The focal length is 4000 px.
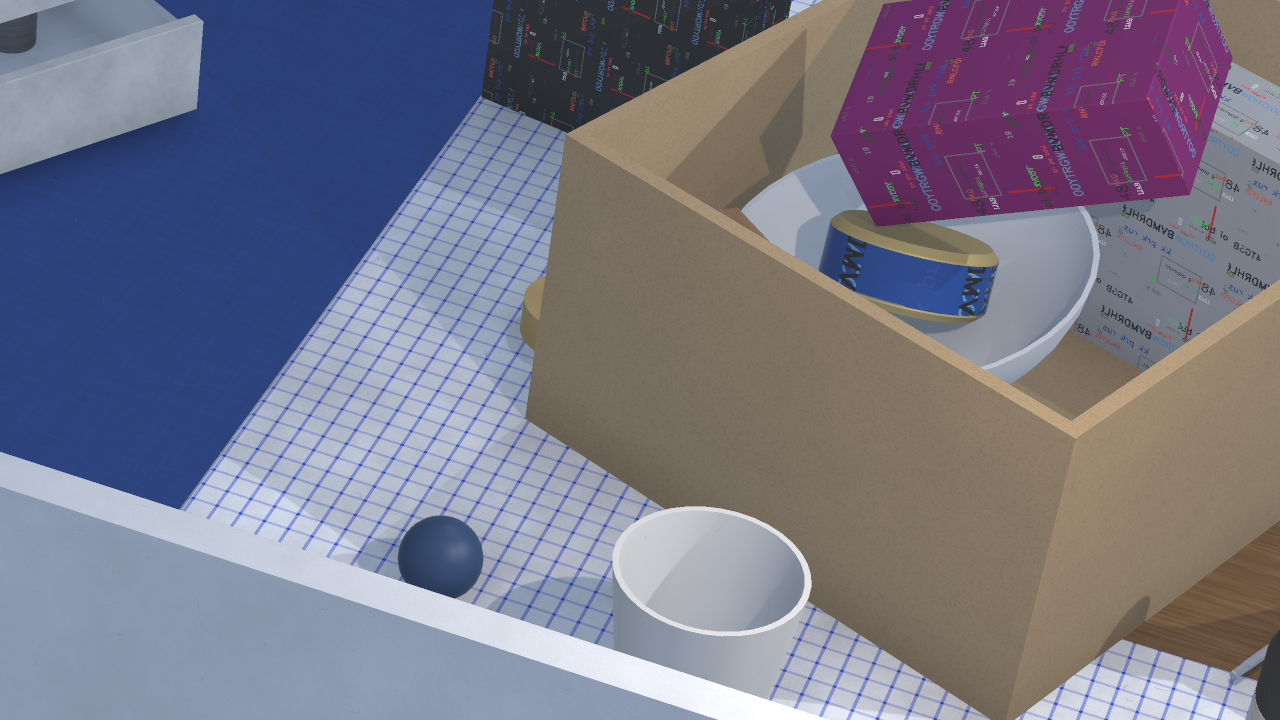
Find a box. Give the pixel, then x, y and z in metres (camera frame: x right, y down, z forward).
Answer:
(1029, 105), at (0.182, -0.119, 1.867)

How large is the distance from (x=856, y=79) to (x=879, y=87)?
0.056 feet

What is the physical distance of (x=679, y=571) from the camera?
1.81m

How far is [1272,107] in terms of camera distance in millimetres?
1995

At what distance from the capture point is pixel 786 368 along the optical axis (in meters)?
1.85

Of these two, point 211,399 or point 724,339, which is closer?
point 724,339

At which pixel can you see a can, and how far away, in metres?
[911,267], 1.924 metres

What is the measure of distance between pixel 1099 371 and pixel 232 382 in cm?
109.2

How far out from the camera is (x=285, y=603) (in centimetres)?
157.9

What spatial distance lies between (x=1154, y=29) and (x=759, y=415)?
0.26m

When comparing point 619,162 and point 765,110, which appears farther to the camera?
point 765,110

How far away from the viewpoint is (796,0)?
7.679ft

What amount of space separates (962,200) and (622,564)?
10.86 inches

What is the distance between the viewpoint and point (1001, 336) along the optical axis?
1973 mm

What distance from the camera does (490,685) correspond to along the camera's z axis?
1.57m

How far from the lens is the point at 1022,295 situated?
1983 millimetres

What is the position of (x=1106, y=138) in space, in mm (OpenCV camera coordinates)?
(217, -103, 1860)

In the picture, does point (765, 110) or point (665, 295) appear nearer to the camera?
point (665, 295)

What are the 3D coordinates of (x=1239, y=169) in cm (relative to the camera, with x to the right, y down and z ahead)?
(29.6, -9.4, 197.6)
